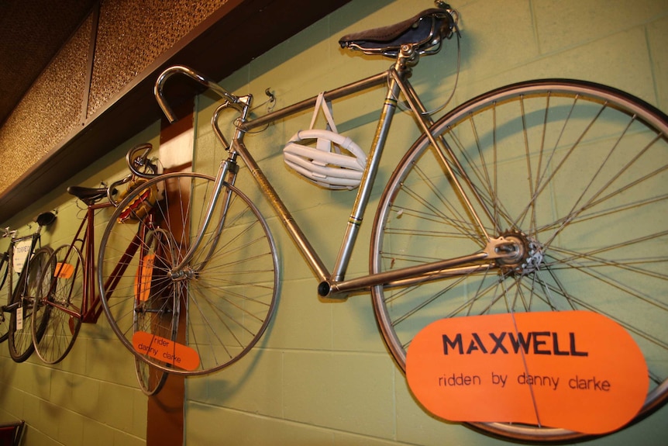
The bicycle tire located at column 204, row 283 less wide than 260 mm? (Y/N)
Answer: N
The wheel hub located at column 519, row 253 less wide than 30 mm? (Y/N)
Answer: N
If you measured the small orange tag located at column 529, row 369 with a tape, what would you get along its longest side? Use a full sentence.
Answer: The overall length of the small orange tag located at column 529, row 369 works out to 400 mm.
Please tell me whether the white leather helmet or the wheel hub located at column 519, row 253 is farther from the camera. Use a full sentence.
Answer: Between the white leather helmet and the wheel hub located at column 519, row 253, the greater distance from the camera belongs to the white leather helmet.
